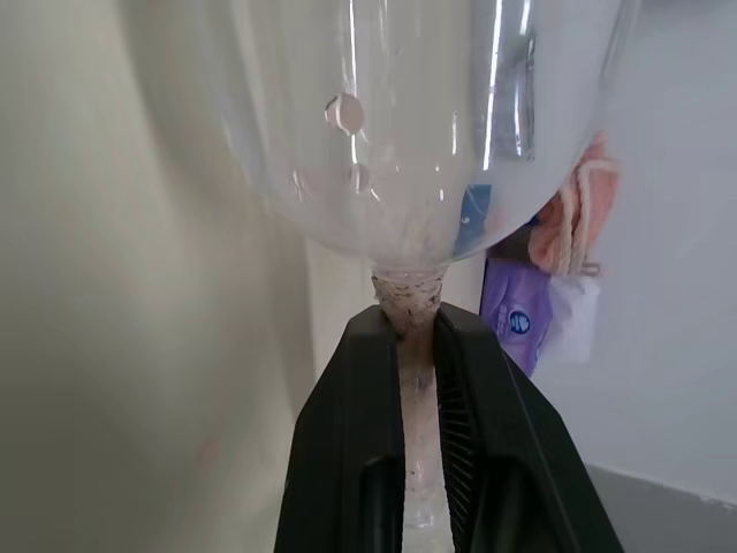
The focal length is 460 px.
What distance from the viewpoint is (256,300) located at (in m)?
0.099

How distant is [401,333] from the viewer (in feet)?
0.286

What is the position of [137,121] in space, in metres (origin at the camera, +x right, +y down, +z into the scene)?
(-0.035, -0.024, 0.070)

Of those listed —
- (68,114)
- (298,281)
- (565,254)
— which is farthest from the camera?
(565,254)

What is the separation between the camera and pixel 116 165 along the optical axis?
0.069 metres

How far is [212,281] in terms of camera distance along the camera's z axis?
8.7 cm

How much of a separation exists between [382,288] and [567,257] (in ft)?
1.153

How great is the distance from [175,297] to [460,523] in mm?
61

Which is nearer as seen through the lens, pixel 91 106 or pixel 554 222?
pixel 91 106

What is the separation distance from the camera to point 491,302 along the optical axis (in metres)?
0.457

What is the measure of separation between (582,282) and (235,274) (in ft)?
1.456

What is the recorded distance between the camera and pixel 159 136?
2.90 inches

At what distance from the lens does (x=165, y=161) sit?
0.075 m

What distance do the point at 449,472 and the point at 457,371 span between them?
0.018m

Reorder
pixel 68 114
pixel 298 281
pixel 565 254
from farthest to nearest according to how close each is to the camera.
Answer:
pixel 565 254 > pixel 298 281 > pixel 68 114

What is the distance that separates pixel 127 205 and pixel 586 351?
1.673 feet

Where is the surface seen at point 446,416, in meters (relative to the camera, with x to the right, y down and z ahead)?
(0.015, 0.024, 0.079)

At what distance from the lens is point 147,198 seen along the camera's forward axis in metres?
0.073

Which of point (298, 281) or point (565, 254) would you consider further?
point (565, 254)

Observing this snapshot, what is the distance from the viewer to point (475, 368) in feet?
0.237

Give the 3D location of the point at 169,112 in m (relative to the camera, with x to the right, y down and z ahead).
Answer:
(-0.032, -0.027, 0.075)

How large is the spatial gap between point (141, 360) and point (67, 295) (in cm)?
1.7

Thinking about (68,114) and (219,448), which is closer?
(68,114)
